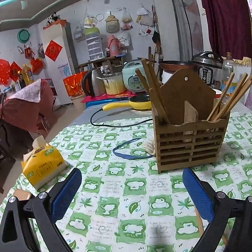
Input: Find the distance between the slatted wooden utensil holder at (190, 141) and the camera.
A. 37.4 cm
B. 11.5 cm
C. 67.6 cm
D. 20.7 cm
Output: D.
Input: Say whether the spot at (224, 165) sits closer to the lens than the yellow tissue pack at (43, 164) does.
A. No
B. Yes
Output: B.
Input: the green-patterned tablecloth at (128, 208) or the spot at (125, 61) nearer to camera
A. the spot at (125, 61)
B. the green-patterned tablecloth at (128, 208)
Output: B.
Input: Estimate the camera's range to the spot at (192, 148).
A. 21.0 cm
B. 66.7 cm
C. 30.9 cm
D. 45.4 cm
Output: A.
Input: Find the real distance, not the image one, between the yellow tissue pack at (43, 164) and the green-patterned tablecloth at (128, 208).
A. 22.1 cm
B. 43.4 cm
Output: A.
